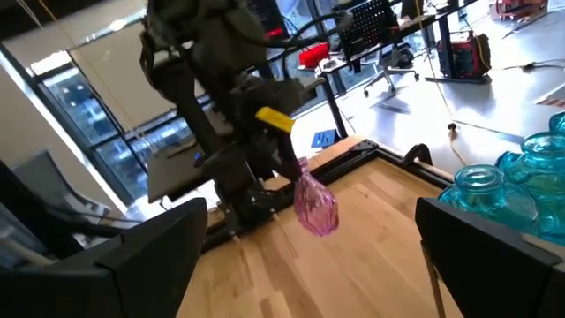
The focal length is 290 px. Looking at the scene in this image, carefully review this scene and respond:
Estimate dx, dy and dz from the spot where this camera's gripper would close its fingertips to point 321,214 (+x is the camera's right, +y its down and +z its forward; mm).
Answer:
(35, 57, 282)

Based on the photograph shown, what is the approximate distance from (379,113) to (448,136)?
978 mm

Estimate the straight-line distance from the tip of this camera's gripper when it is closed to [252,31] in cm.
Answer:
22.8

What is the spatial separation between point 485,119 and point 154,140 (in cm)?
317.4

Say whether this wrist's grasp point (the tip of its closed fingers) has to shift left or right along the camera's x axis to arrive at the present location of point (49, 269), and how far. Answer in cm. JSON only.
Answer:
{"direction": "left", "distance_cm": 5.7}

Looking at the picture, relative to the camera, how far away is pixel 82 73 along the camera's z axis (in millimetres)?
2706

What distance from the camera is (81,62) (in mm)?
2678

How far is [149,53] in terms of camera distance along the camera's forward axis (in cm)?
49.0

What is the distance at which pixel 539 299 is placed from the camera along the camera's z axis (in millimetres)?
62

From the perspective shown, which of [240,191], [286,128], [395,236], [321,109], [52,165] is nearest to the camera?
[286,128]

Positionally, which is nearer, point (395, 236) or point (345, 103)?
point (395, 236)

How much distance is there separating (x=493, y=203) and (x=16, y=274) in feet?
0.760

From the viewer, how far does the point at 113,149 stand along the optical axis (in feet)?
10.886

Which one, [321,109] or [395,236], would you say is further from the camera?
[321,109]

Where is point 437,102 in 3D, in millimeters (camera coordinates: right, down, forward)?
(1455, -544, 2779)

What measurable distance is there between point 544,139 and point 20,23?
3.921 metres

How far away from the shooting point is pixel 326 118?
3411 millimetres

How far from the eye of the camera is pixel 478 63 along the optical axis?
2.761m

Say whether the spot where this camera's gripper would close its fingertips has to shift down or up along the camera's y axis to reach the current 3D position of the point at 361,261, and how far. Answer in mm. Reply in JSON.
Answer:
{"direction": "down", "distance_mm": 158}

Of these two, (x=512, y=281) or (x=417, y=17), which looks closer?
(x=512, y=281)

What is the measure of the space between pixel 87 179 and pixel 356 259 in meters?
3.498

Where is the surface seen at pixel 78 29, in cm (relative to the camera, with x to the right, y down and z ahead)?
(-210.7, -129.1, 283.2)

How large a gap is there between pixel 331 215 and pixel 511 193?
230 millimetres

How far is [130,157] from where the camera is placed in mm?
3392

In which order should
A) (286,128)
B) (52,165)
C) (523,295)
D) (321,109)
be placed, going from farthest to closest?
(321,109), (52,165), (286,128), (523,295)

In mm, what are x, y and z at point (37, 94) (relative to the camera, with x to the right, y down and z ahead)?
(-2578, -662, 2906)

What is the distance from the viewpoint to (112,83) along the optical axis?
2.790 m
